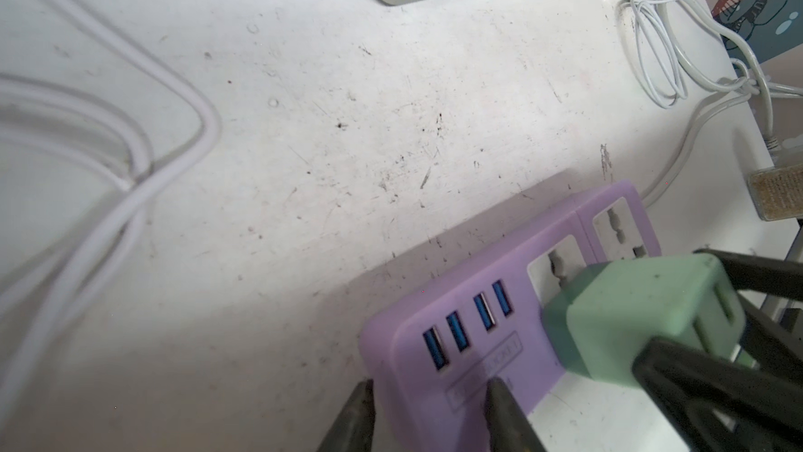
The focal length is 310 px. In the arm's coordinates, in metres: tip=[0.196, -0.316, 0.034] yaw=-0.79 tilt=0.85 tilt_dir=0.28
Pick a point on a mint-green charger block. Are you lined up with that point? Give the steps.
Mint-green charger block: pixel (626, 302)
Spot straight below the gripper: (426, 393)
Offset right in the image ≈ 0.054 m
Offset up in the image ≈ 0.025 m
Image right, in the arm's axes = (cos(yaw), sin(yaw)) = (cos(-0.79), sin(-0.79)) = (0.704, -0.710)
Image up, in the arm's axes = (-sin(yaw), cos(yaw)) = (0.710, 0.704)
Move = offset right * image right + offset up * image up = 0.054 * (0.704, -0.710) + 0.025 * (0.710, 0.704) = (0.056, -0.021) m
New position = tip + move = (0.196, -0.316) + (0.056, -0.021) = (0.252, -0.337) m
Distance to move = sqrt(0.056^2 + (-0.021)^2) = 0.060 m
Lined up (within 0.02 m)? 0.060 >= 0.02, so no
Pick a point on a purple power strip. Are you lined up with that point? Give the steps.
Purple power strip: pixel (429, 389)
Spot straight below the gripper: (426, 393)
Offset right in the image ≈ -0.001 m
Offset up in the image ≈ 0.001 m
Image right, in the arm's axes = (cos(yaw), sin(yaw)) = (cos(-0.79), sin(-0.79)) = (0.704, -0.710)
Image up, in the arm's axes = (-sin(yaw), cos(yaw)) = (0.710, 0.704)
Move = offset right * image right + offset up * image up = -0.001 * (0.704, -0.710) + 0.001 * (0.710, 0.704) = (0.000, 0.001) m
New position = tip + move = (0.196, -0.316) + (0.000, 0.001) = (0.196, -0.315) m
Distance to move = sqrt(0.000^2 + 0.001^2) = 0.001 m
Lined up (within 0.02 m)? 0.001 < 0.02, so yes
